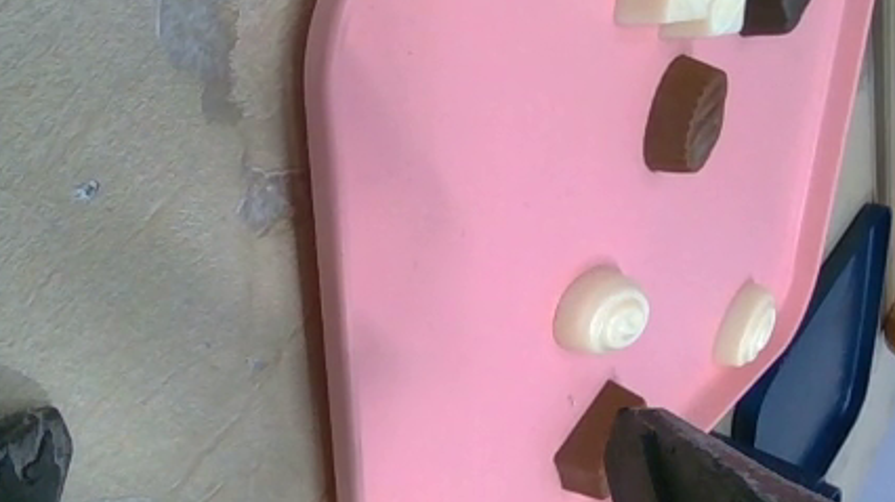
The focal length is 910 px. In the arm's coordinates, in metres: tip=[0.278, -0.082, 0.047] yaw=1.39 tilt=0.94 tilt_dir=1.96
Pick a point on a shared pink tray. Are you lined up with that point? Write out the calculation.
Shared pink tray: pixel (490, 192)
Spot straight below the gripper: (208, 357)
Error right in the image ≈ 0.086 m
Error up in the image ≈ 0.015 m
Image right, in the arm's axes = (cos(yaw), sin(yaw)) = (cos(1.39), sin(1.39)) = (0.180, 0.984)
Image up, in the arm's axes = (-sin(yaw), cos(yaw)) = (-0.984, 0.180)
Move = error right · image right + error up · image up = 0.086 · (0.180, 0.984) + 0.015 · (-0.984, 0.180) = (0.001, 0.087) m
Target = tip + move = (0.278, -0.082) + (0.001, 0.087) = (0.279, 0.005) m
Length of the move = √(0.001² + 0.087²) = 0.087 m
Lined up (within 0.02 m)? 0.087 ≥ 0.02, so no
